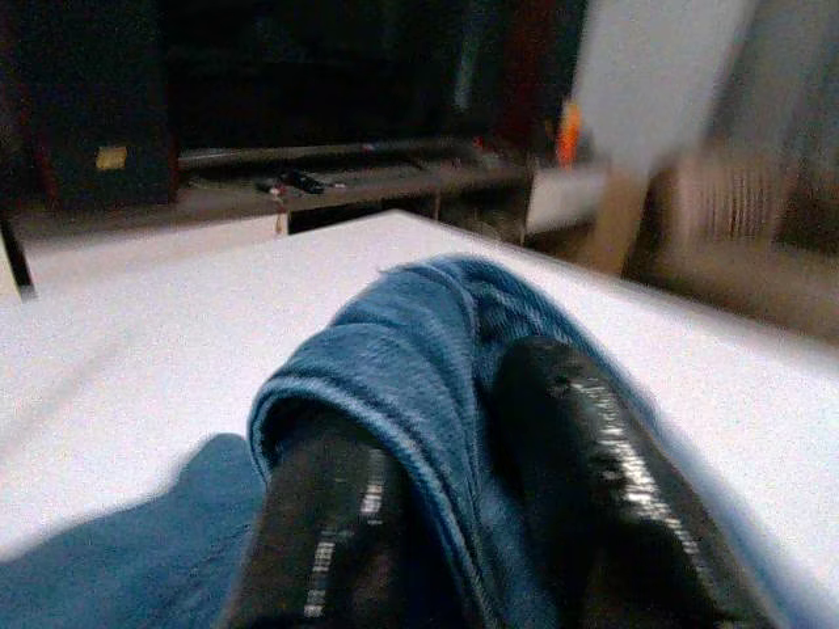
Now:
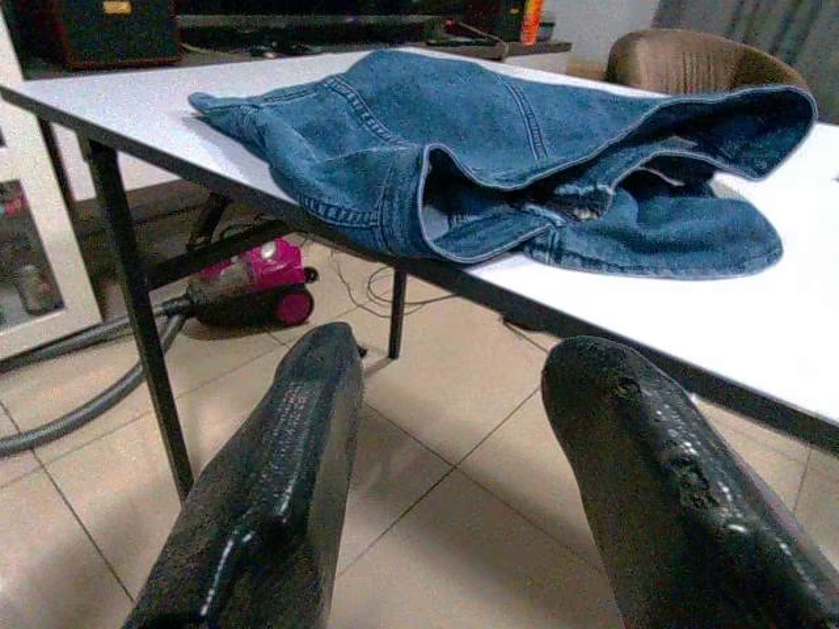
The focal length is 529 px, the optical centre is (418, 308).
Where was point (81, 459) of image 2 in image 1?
out of view
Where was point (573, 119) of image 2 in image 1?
hidden
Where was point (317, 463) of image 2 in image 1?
on the gripper
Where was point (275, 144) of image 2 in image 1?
out of view
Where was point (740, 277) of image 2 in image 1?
out of view
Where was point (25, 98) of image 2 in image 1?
out of view
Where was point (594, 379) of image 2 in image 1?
on the gripper
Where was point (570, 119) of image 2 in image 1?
hidden
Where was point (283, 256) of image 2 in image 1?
hidden
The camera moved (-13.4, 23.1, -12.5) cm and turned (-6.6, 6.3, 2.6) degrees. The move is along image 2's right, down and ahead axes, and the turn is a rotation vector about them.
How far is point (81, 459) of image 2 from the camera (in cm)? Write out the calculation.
Match in image 1: out of view, so can't triangulate
Estimated depth ≈ 96.5 cm
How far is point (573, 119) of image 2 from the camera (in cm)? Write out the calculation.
Match in image 1: hidden, so can't triangulate
Estimated depth ≈ 38.7 cm
